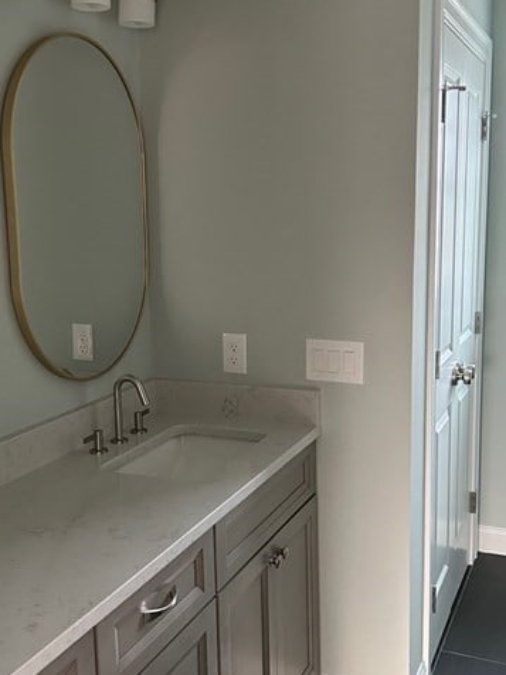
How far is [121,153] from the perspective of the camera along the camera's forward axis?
2344 mm

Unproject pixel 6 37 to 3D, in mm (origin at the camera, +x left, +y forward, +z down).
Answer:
(585, 1895, -712)

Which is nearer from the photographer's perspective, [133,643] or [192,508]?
[133,643]

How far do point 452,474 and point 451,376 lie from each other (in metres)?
0.41

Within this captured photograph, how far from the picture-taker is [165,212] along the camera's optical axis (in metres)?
2.49

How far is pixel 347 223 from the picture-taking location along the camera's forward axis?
2.27 meters

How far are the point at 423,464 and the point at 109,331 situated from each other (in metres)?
1.01

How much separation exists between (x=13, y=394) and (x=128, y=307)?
21.4 inches

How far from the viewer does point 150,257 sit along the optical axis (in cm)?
252

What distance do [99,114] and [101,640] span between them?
144 cm

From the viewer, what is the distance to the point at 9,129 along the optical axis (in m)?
1.89

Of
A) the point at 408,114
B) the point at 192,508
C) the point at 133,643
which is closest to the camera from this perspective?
the point at 133,643

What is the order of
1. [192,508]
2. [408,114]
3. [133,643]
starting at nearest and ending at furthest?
[133,643] → [192,508] → [408,114]

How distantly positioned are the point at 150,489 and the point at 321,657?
0.99 m

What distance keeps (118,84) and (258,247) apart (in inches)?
24.3

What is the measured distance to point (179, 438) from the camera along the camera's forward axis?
239cm

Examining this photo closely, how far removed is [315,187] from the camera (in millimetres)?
2287

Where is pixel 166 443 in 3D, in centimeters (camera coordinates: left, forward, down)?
(25, 234, 30)

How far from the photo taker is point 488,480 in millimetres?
3573

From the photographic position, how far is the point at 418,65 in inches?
84.5

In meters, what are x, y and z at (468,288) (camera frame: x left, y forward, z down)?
(-0.81, 3.11, -0.19)

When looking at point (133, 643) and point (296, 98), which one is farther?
point (296, 98)

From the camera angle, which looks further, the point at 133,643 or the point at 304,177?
the point at 304,177
